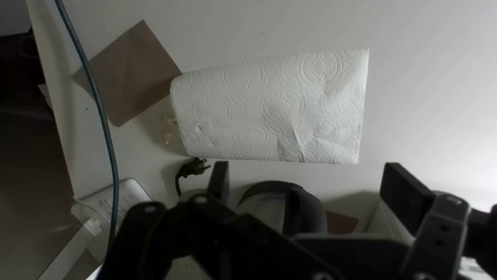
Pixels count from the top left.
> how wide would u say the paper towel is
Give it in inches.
Looks like 6.6 inches.
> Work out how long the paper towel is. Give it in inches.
I'd put the paper towel at 11.1 inches.
